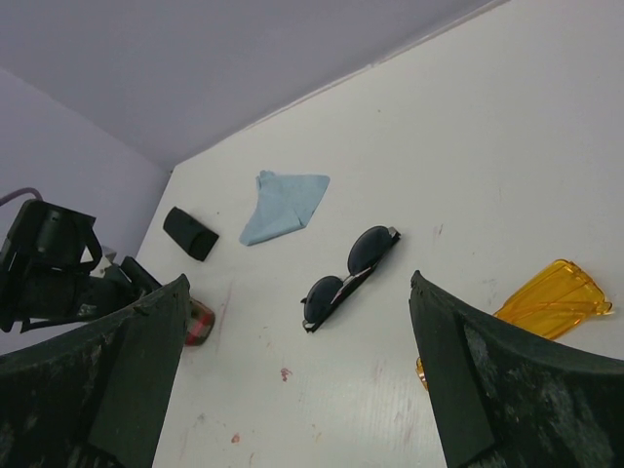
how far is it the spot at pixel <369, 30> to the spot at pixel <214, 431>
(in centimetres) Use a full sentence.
A straight line from the spot at pixel <369, 30> to the spot at pixel <214, 431> would be 59.4 cm long.
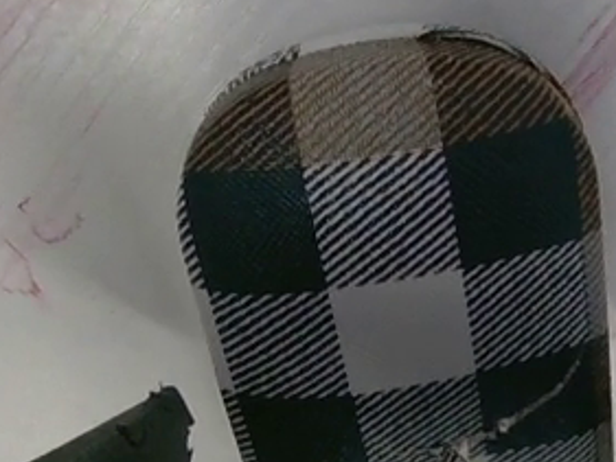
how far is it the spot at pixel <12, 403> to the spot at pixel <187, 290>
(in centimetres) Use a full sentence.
A straight line from the spot at pixel <12, 403> to the spot at pixel <187, 290> would be 4.8 cm long.
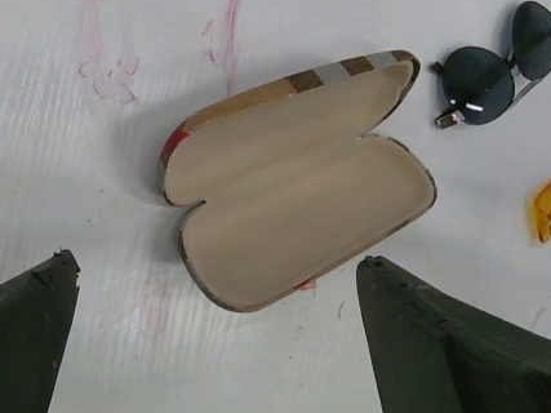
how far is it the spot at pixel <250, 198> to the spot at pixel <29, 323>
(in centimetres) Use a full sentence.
A straight line from the spot at pixel <250, 198> to the spot at pixel <29, 323> would be 17.8 cm long.
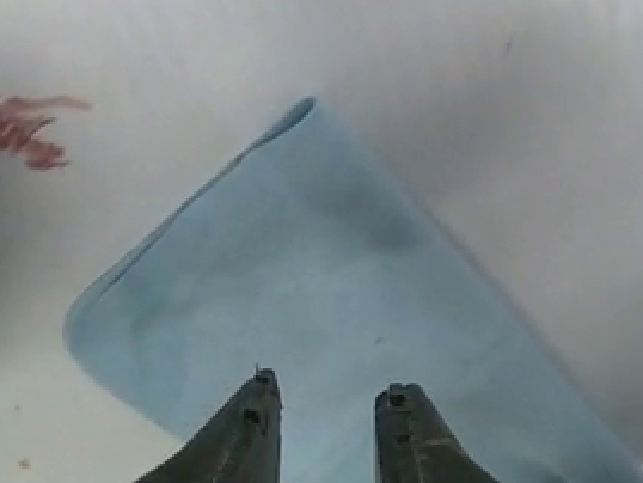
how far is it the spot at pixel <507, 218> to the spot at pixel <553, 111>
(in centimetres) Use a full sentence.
A straight line from the spot at pixel <507, 218> to the spot at pixel <553, 111> would be 2.3 cm long.
